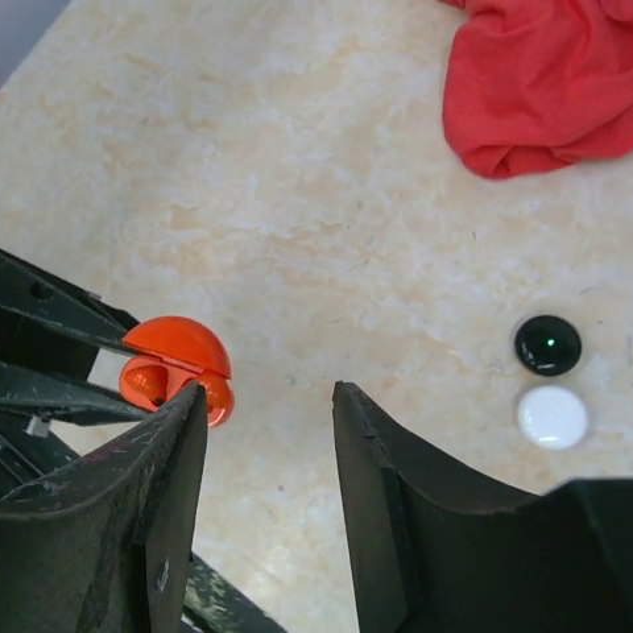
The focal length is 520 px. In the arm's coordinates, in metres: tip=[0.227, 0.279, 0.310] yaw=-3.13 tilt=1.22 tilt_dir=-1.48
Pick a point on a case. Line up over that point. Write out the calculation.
Case: pixel (178, 367)
Where the gripper would land: (357, 464)
Offset right in the image: about -0.048 m
Offset up in the image: about 0.021 m
Image right, in the arm's axes = (cos(yaw), sin(yaw)) = (cos(-3.13), sin(-3.13)) = (-1.000, -0.012)
Image up, in the arm's axes = (-sin(yaw), cos(yaw)) = (0.012, -1.000)
Move = offset right * image right + offset up * image up = -0.048 * (-1.000, -0.012) + 0.021 * (0.012, -1.000) = (0.048, -0.020) m
New position = tip + move = (0.227, 0.279) + (0.048, -0.020) = (0.275, 0.259) m
Length of the move = sqrt(0.048^2 + (-0.020)^2) = 0.052 m
Lined up before the move (within 0.02 m)? 0.052 >= 0.02, so no
